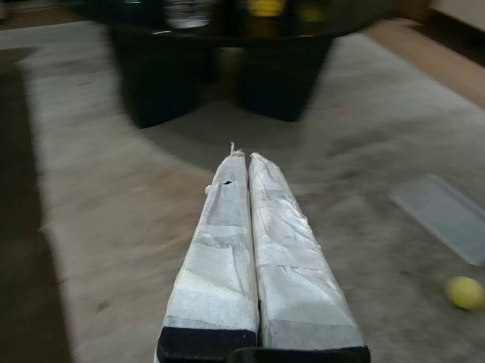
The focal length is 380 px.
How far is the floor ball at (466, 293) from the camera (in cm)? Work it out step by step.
Actual size ≈ 6.9 cm
Opposite edges: (466, 276), (466, 310)
Apparent size = 310 − 276 = 34 px
Depth = focal length × actual size ÷ apparent size = 380 × 6.9 ÷ 34 = 77.1 cm
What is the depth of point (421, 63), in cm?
164.2
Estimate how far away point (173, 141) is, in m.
1.19
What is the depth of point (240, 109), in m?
1.32
